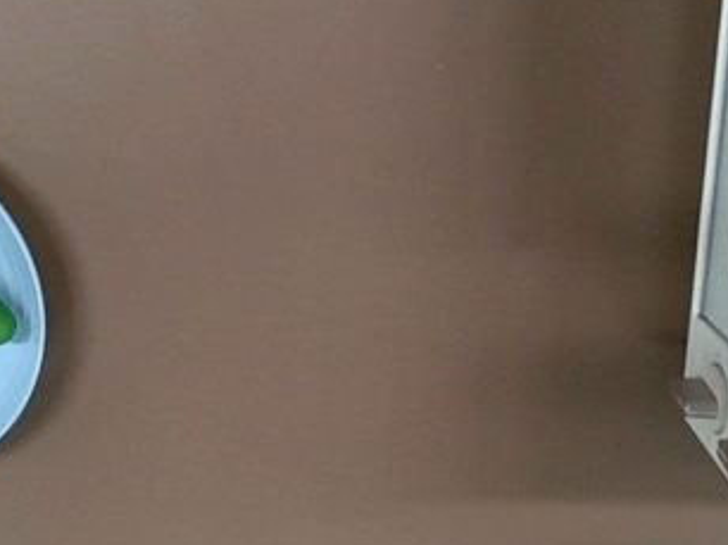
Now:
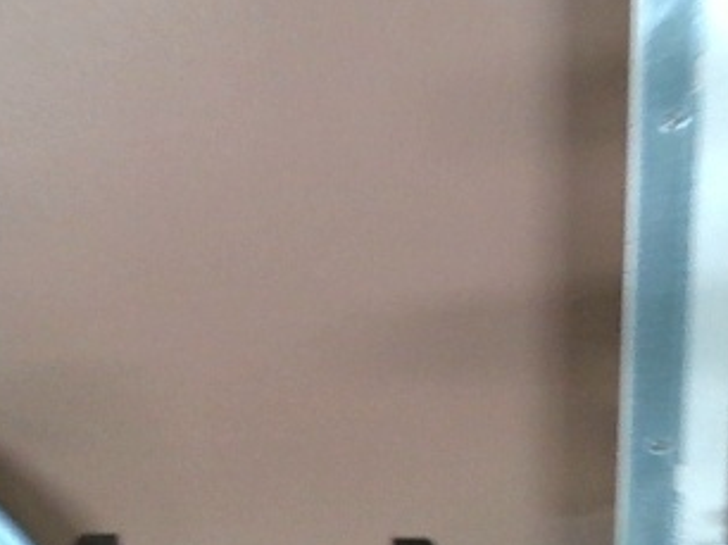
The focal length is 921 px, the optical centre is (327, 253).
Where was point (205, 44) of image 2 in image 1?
out of view
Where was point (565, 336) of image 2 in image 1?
[398, 107]
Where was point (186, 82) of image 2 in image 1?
out of view
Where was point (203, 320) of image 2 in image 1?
[148, 78]
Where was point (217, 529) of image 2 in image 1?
[149, 239]
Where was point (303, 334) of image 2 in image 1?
[216, 93]
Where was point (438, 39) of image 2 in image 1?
out of view
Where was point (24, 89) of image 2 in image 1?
out of view
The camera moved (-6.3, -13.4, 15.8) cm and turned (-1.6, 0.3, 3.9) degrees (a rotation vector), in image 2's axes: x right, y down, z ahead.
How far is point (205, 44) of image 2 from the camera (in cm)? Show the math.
In image 1: out of view, so can't triangulate
Depth ~ 33.3 cm
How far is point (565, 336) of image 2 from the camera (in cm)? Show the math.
In image 1: (398, 107)
Lens distortion: small
Corrected for the turn = (398, 107) rotated by (1.6, -0.3, -3.9) degrees = (382, 76)
Parallax in y = 76 - 336 = -260 px
Pixels from centre = 76 - 253 = -177 px
Depth = (focal length * move down - pixels from centre * move ahead) / parallax = (921 * (-13.4) - (-177) * 15.8) / (-260) = (-12341.4 - (-2796.6)) / (-260) = -9544.8 / (-260) = 36.7 cm
